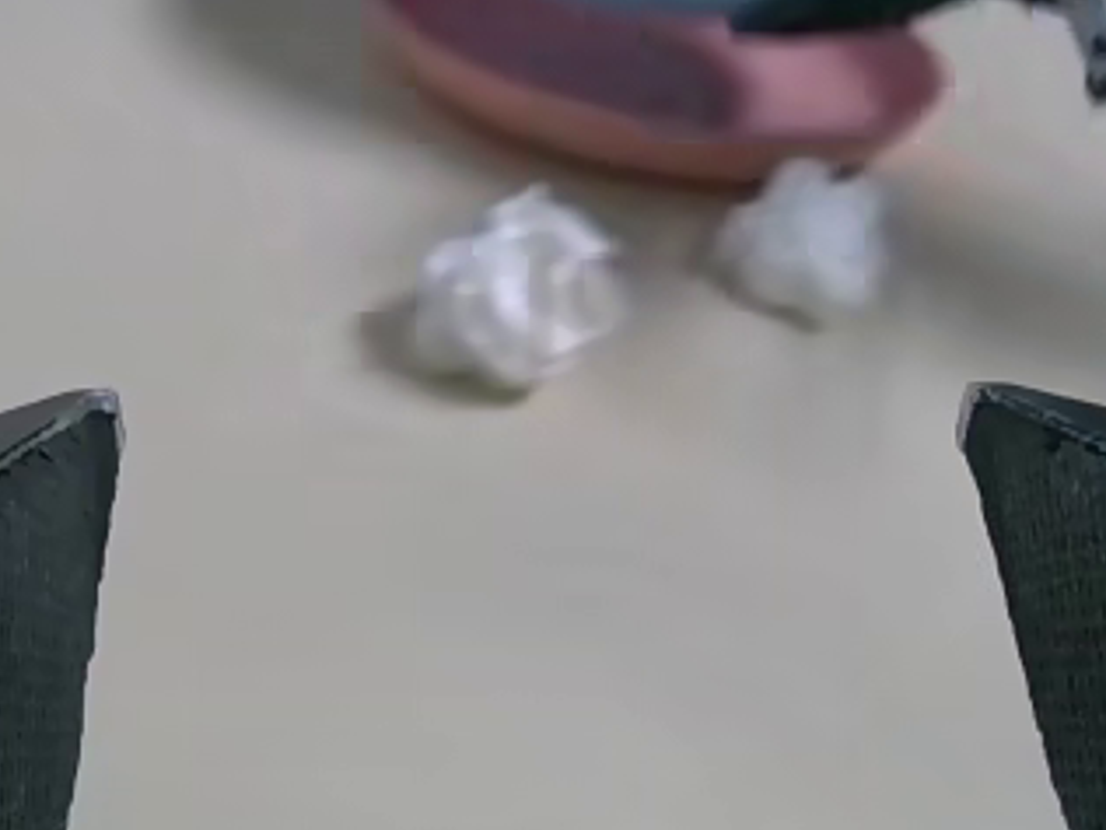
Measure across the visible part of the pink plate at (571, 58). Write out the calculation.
Real span: about 15.6 cm
Edges: (383, 19), (907, 130)
Span in pixels = sqrt((907 - 383)^2 + (130 - 19)^2) = 536 px
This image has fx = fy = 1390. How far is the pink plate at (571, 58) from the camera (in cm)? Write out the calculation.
Distance from the camera = focal length * real span / span in pixels = 1390 * 15.6 / 536 = 40.5 cm
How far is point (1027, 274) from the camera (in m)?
0.38
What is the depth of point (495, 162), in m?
0.39
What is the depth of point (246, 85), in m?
0.41
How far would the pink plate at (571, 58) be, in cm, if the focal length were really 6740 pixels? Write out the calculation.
Distance from the camera = focal length * real span / span in pixels = 6740 * 15.6 / 536 = 196.2 cm
